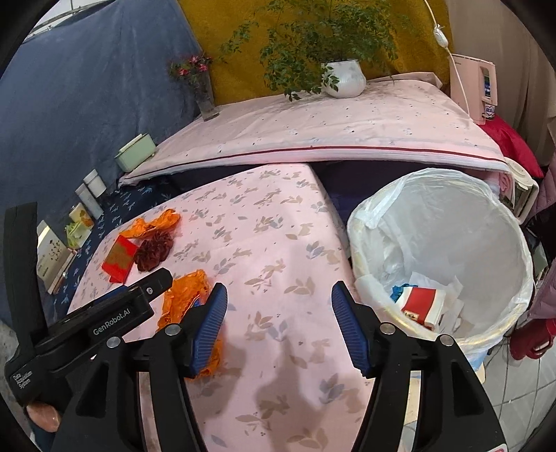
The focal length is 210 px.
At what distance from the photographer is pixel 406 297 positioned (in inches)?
12.35

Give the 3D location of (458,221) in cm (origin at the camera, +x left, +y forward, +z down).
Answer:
(-29.5, 26.3, -2.0)

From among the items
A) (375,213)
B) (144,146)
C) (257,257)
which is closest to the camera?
(375,213)

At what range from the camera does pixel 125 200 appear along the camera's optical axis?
0.770 metres

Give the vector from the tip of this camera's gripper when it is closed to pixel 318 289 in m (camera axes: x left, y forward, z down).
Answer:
(-0.040, 0.088, 0.021)

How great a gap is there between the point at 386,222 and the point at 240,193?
26.9 centimetres

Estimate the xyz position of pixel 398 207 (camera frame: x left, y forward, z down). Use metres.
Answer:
(-0.176, 0.282, -0.038)

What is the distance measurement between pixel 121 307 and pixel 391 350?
0.468ft

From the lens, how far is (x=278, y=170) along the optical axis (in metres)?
0.431

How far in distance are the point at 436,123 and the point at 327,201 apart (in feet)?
1.144

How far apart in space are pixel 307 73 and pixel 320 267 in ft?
2.184

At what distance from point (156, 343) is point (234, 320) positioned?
0.167 metres

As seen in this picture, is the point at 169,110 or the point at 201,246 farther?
the point at 169,110

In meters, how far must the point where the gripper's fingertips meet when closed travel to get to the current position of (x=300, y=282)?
0.105

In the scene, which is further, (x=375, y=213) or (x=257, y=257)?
(x=257, y=257)

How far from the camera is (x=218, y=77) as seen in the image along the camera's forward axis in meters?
0.953

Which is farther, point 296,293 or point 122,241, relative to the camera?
point 122,241

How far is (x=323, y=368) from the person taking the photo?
0.160 metres

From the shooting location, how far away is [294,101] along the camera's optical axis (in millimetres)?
720

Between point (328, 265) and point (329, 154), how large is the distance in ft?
0.796

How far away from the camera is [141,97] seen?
799mm

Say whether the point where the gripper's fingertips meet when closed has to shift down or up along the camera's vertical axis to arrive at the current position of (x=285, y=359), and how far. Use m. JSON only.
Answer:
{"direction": "down", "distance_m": 0.080}

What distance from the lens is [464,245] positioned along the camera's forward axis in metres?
0.268

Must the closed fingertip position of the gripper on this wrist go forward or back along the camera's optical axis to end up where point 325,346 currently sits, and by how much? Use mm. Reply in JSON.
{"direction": "forward", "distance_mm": 44}

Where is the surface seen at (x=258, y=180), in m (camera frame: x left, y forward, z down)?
(0.042, 0.425, -0.108)

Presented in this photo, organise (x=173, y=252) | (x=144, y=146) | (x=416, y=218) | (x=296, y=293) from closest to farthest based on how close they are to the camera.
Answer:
1. (x=296, y=293)
2. (x=416, y=218)
3. (x=173, y=252)
4. (x=144, y=146)

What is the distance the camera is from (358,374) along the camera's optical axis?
14.5 cm
